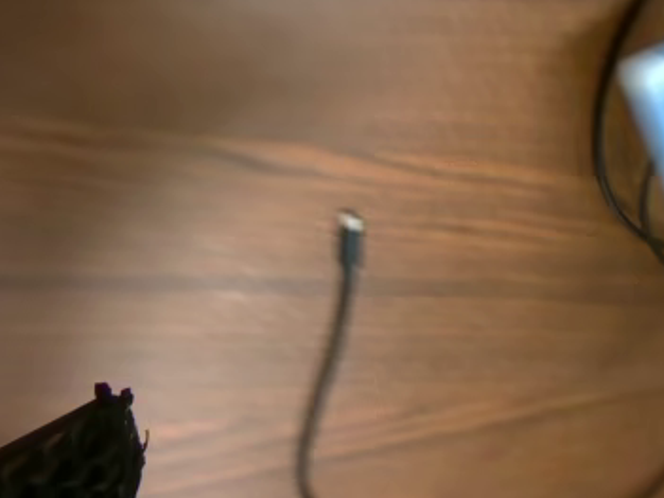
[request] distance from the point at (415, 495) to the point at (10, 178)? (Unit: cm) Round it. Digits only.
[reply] 31
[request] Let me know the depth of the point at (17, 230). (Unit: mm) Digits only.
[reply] 298
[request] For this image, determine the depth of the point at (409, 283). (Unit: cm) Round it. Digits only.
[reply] 35
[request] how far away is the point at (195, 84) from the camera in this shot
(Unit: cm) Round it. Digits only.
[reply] 28
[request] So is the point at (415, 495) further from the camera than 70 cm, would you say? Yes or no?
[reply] no
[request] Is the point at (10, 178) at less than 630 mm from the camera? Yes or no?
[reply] yes
